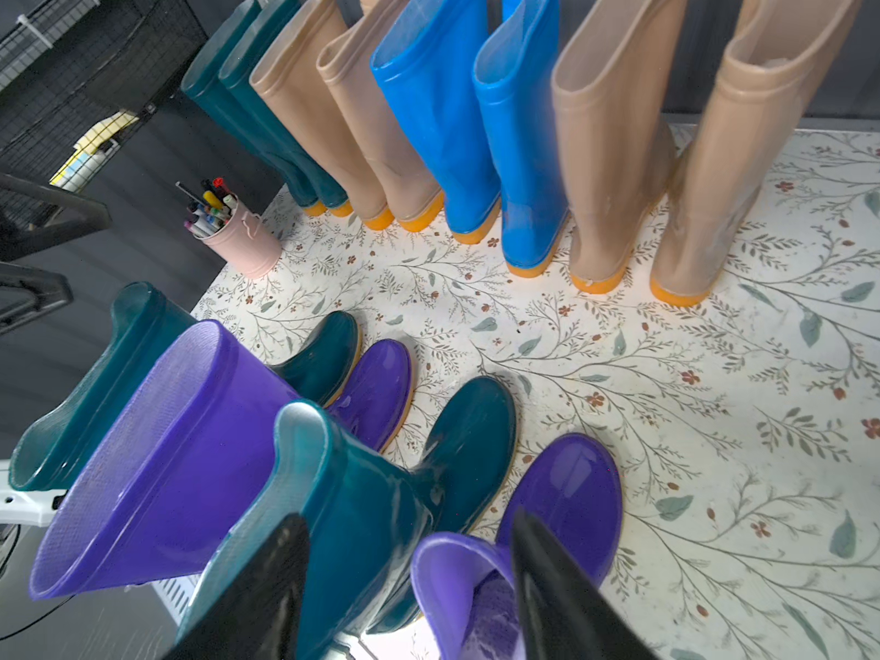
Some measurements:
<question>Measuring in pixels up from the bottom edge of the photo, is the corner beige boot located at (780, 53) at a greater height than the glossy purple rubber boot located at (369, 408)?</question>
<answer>yes</answer>
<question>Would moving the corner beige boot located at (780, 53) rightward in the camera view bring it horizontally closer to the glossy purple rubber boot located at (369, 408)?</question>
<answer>no</answer>
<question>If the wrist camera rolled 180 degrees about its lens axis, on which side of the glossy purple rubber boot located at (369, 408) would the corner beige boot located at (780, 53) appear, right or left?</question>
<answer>left</answer>
